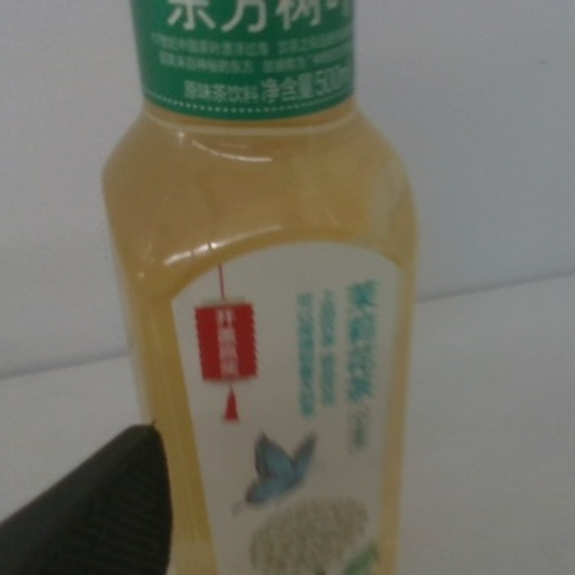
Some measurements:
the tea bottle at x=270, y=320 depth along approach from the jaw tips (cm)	3
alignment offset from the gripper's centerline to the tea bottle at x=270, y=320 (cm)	left by 2; up by 2
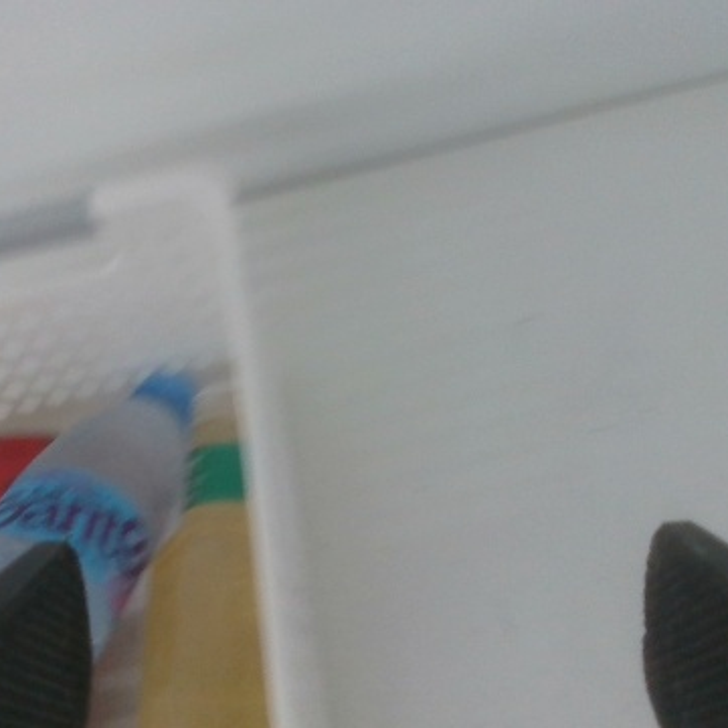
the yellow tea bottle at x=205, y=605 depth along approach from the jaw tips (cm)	20
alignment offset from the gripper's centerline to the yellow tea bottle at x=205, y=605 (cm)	left by 6; down by 14
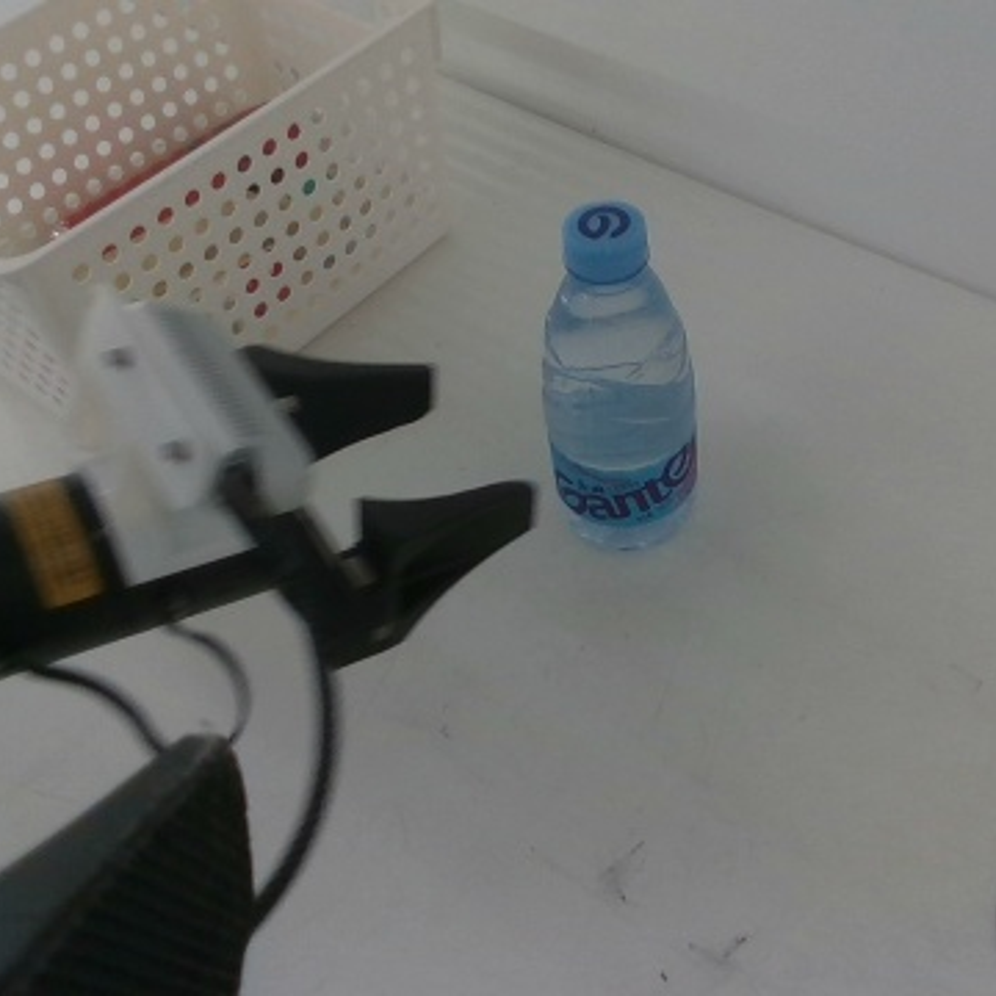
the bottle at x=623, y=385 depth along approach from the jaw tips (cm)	38
